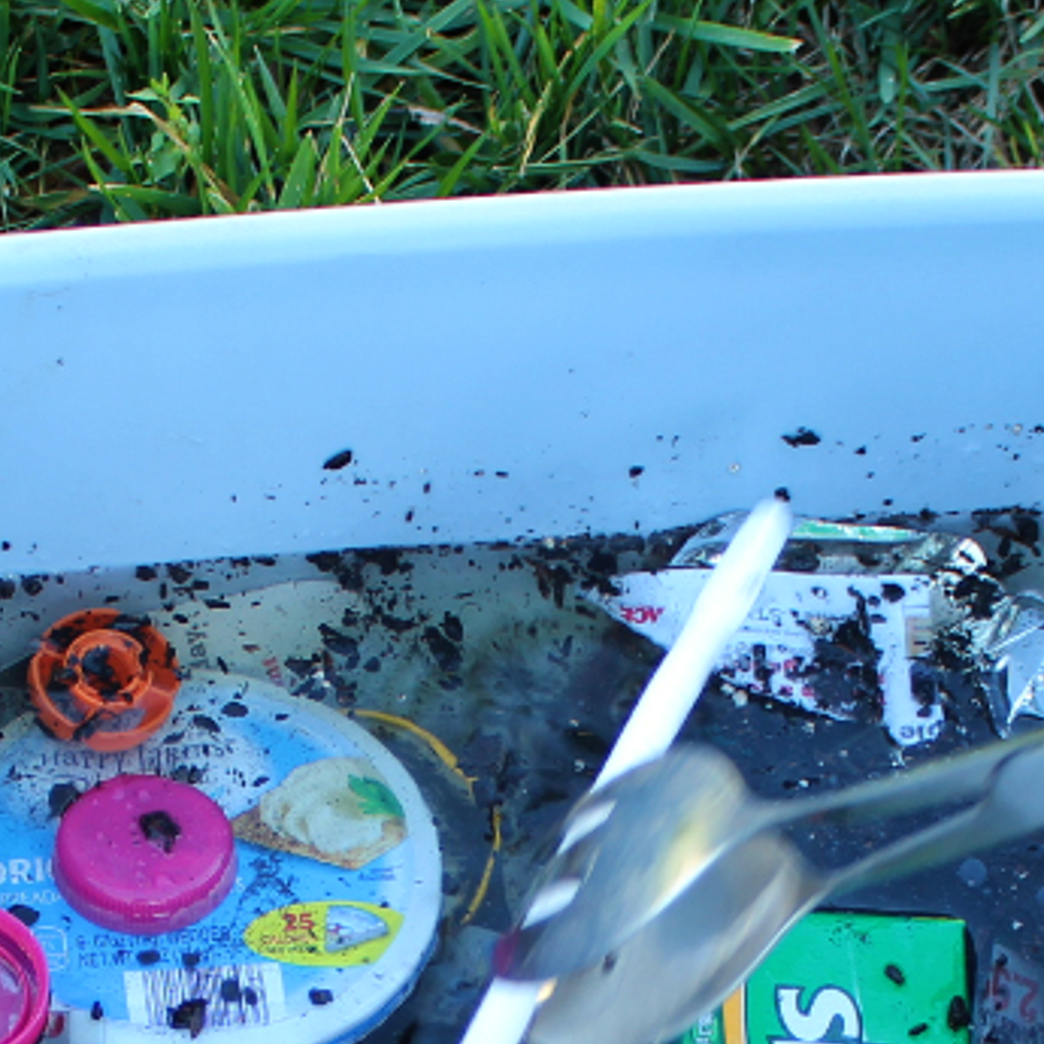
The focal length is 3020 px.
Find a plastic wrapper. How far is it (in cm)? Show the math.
Location: (830, 618)
Edges: (609, 600), (991, 600)
Span in the image = 991 - 609 = 382 px
Real span ≈ 8.2 cm
Depth = focal length · real span / span in the image = 3020 · 8.2 / 382 = 64.8 cm
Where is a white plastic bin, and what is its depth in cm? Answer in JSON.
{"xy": [558, 416], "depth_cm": 62.2}
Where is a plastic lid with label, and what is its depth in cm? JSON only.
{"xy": [279, 900], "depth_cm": 62.1}
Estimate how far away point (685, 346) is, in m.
0.610
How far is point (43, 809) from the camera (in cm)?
61.9
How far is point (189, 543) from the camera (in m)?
0.633
